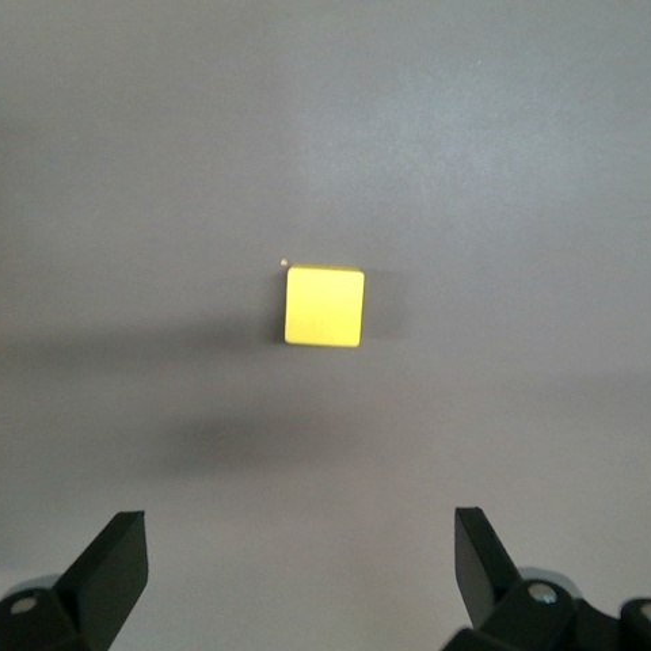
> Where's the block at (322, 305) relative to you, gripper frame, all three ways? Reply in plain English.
0.4 cm right, 5.4 cm up and 16.8 cm forward from the fingertips.
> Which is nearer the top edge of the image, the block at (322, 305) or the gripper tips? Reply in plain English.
The block at (322, 305) is closer to the top edge than the gripper tips.
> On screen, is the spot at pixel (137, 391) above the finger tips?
Yes.
